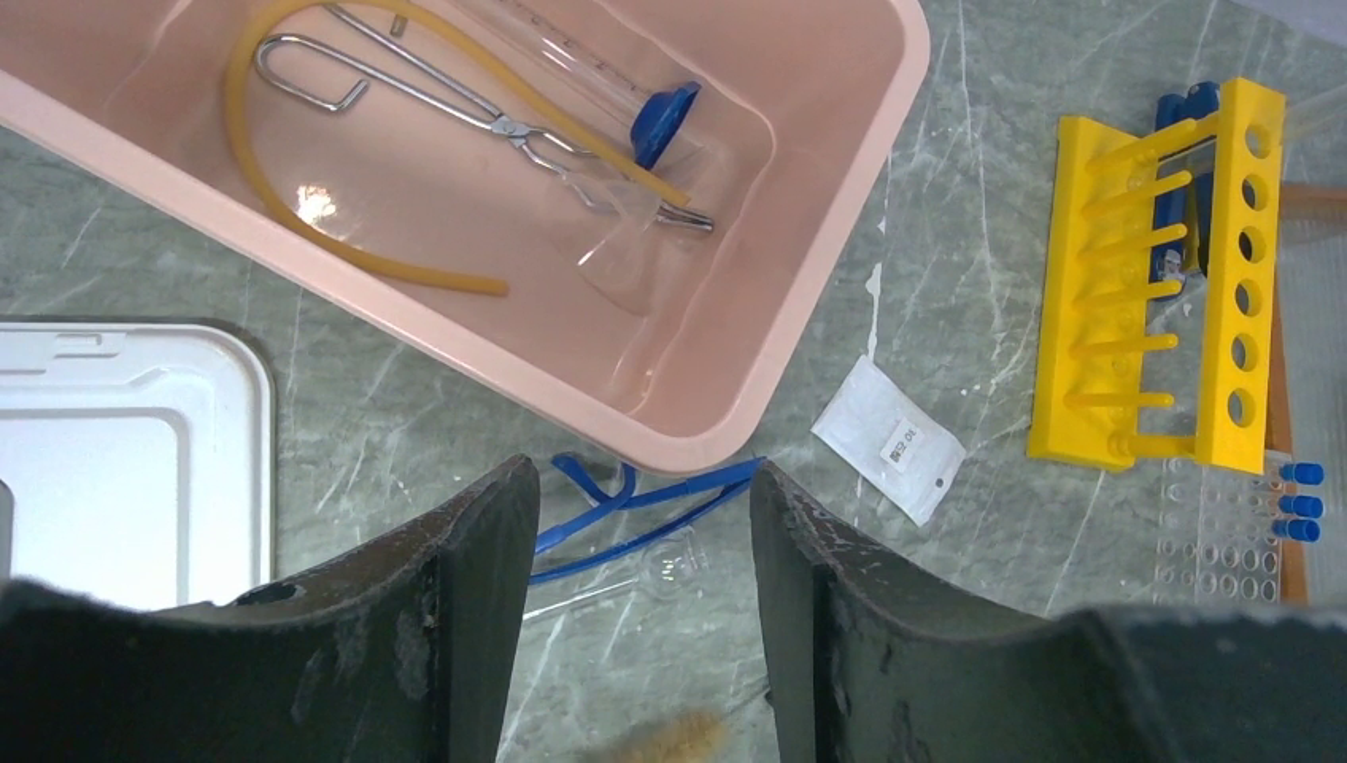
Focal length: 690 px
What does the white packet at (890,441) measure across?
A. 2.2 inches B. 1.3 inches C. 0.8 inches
A. 2.2 inches
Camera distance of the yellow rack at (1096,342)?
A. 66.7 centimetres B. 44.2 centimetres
B. 44.2 centimetres
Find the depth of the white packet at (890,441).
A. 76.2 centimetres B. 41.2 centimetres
B. 41.2 centimetres
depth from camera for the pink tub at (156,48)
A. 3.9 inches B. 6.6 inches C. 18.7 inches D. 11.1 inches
D. 11.1 inches
